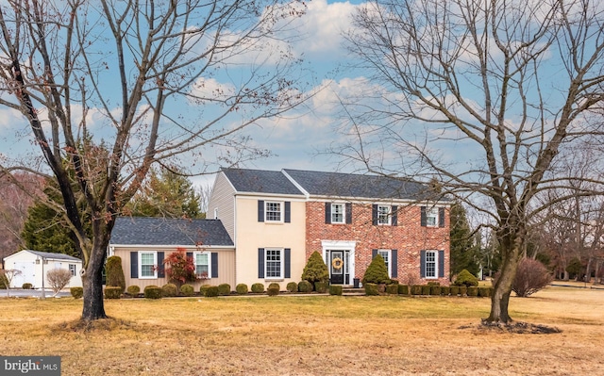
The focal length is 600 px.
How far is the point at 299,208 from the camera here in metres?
30.8

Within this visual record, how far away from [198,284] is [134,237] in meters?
3.79

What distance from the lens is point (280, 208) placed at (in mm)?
30328

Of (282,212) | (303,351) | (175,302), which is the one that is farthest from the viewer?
(282,212)

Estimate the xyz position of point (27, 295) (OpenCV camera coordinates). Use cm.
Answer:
(-1290, 506, 2814)

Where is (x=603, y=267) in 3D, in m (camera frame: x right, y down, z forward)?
(25.46, 6.69, 50.50)

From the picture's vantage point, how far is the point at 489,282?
5122 cm

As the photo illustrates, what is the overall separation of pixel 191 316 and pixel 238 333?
14.4ft

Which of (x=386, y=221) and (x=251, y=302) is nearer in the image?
(x=251, y=302)

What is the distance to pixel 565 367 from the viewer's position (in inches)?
384

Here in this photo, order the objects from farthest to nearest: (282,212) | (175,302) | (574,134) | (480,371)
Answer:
(282,212), (175,302), (574,134), (480,371)

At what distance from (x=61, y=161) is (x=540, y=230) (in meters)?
11.4

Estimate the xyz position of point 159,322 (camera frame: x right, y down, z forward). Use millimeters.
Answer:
(-3668, 3485, 15445)

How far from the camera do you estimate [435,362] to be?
1002cm

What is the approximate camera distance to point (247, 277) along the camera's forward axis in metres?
29.6

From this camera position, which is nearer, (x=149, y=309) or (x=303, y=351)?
(x=303, y=351)

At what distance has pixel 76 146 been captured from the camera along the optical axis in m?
13.7

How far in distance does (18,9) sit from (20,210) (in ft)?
119

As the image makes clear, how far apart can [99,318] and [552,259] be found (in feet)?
151

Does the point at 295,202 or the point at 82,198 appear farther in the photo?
the point at 295,202

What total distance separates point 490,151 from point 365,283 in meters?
17.3

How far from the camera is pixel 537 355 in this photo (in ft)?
35.6

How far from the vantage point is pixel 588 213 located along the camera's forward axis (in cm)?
1288
